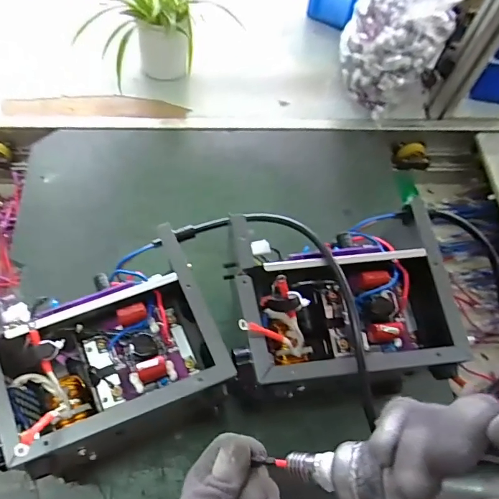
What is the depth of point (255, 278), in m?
0.387
